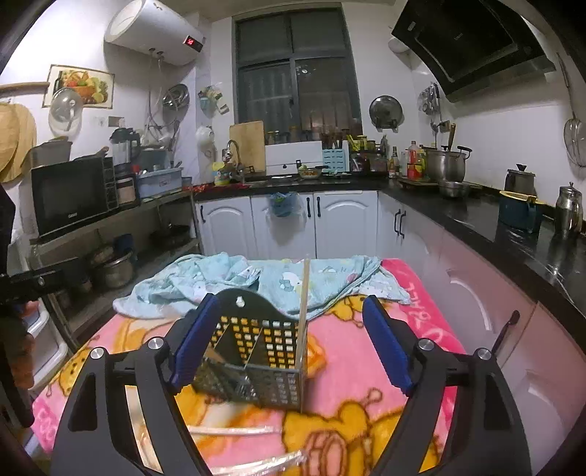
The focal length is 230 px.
Operator: Which of these is closer to the viewer: point (209,54) or point (460,147)?
Robot: point (460,147)
Operator: does point (206,87) sit closer to the lens than point (128,115) does
Robot: nope
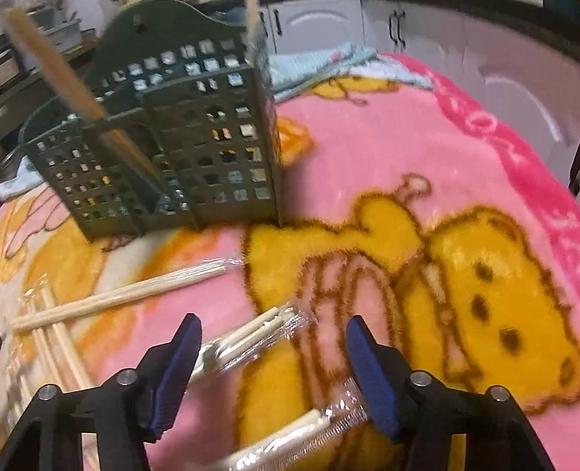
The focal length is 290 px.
Operator: Which of these is closer to the viewer: point (194,407) or point (159,340)?
Robot: point (194,407)
Operator: does point (190,106) sit closer to the lens than point (61,187) does
Robot: yep
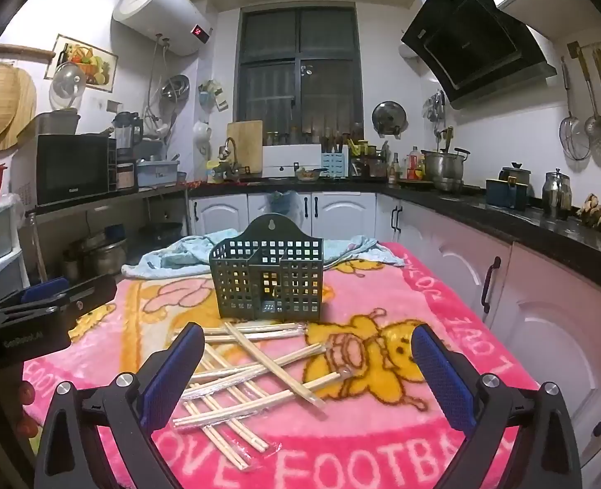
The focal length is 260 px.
Operator: Which of these is closer to the viewer: point (380,399) or point (367,341)?
Robot: point (380,399)
Operator: does point (158,313) sit closer to the lens than point (469,118) does
Robot: yep
